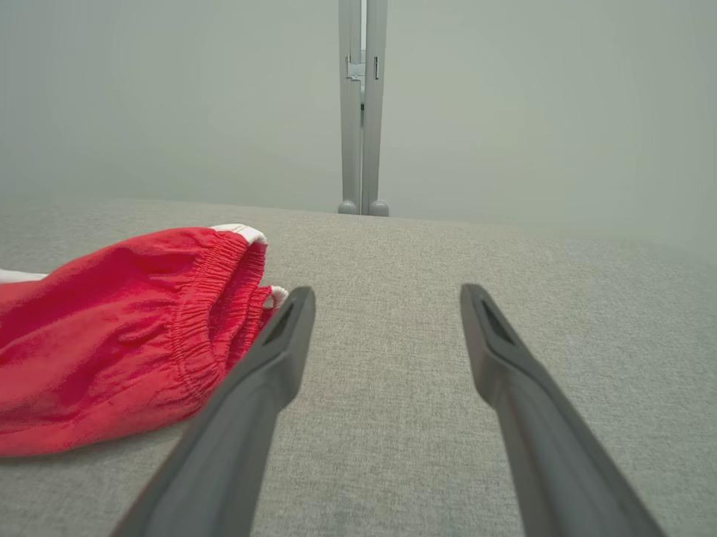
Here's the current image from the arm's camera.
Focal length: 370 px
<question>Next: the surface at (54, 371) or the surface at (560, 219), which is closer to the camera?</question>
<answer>The surface at (54, 371) is nearer the lens.</answer>
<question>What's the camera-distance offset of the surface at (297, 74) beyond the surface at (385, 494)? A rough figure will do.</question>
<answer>18 in farther.</answer>
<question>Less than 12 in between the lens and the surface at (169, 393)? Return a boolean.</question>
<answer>true</answer>
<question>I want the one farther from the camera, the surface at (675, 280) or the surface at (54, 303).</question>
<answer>Farther: the surface at (675, 280)</answer>
